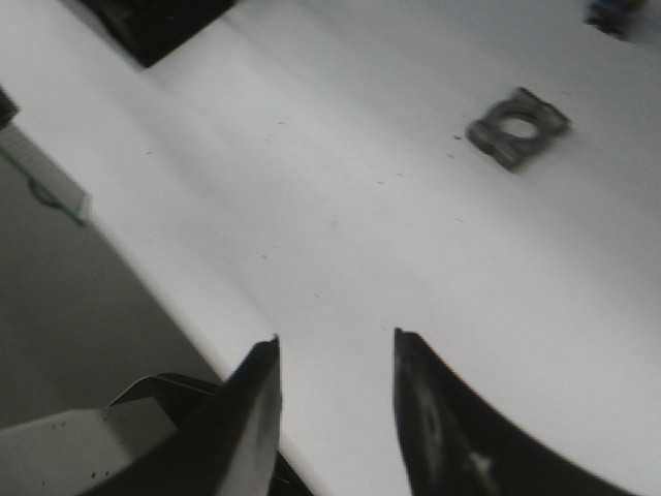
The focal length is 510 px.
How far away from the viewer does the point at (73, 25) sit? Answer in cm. ~42.3 centimetres
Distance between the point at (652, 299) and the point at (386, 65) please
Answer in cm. ~22.8 centimetres
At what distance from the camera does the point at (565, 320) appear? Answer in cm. ~28.3 centimetres
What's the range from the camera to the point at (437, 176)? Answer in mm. ~330 millimetres
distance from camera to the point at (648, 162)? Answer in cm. ~32.0 centimetres
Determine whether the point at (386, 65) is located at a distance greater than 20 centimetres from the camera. yes
